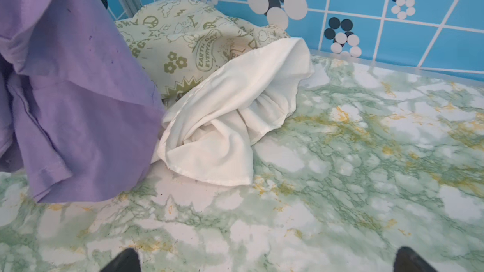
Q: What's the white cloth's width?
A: around 0.13 meters
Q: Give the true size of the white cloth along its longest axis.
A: around 0.24 meters
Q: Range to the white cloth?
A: around 0.40 meters
